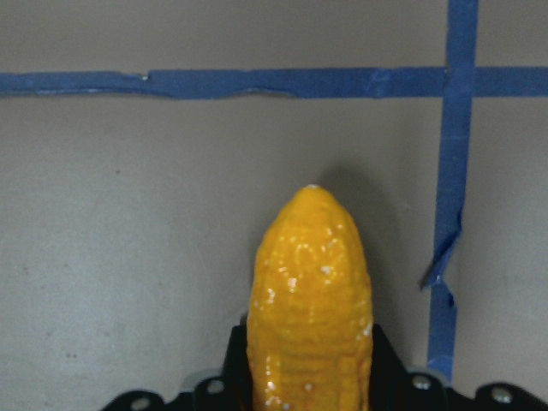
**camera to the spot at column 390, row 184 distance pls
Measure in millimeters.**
About 140 millimeters from the camera.

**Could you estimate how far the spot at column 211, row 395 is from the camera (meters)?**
Close to 0.108 meters.

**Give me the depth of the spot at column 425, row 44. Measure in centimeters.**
It's about 13.1 centimeters away.

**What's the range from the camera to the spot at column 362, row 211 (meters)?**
Estimated at 0.142 meters.

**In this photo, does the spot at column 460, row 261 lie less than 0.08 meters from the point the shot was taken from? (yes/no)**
no

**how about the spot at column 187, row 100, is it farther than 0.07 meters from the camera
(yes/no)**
yes

